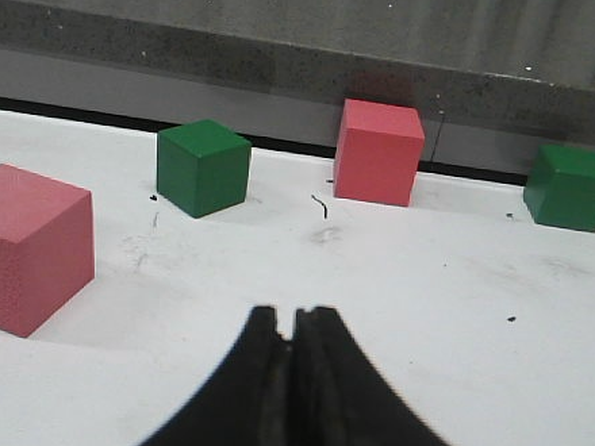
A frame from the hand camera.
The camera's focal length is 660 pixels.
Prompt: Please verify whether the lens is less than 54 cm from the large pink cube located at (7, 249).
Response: Yes

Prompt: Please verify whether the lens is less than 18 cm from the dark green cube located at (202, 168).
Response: No

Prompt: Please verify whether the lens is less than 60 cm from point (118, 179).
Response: Yes

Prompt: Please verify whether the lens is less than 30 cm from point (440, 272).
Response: No

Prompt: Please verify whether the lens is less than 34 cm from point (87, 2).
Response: No

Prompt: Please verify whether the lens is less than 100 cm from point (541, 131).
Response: Yes

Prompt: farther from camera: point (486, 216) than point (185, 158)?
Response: Yes

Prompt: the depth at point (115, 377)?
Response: 32.7 cm

